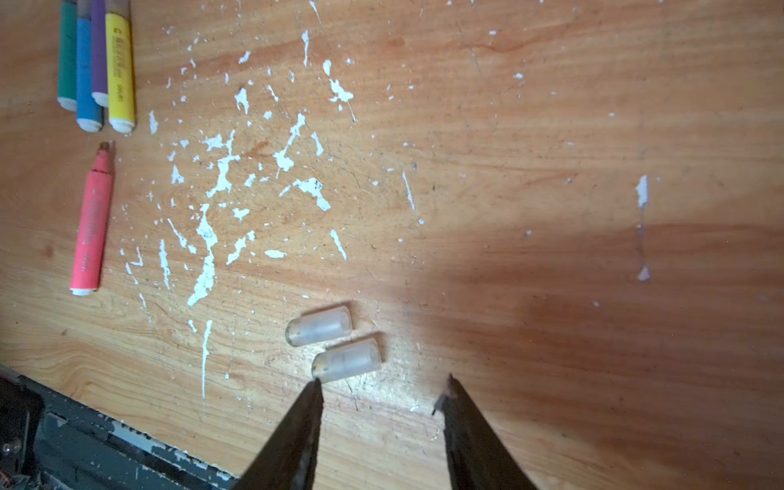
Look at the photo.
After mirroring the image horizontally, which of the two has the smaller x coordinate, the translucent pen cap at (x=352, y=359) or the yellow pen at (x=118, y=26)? the translucent pen cap
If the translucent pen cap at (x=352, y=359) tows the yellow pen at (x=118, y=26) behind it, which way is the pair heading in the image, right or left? right
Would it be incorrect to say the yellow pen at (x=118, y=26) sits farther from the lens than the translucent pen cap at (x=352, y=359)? no
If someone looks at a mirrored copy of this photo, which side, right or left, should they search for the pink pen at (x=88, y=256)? right
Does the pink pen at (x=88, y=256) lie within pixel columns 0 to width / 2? yes
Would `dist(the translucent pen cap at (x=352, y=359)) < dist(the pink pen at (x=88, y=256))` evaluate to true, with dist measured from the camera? yes
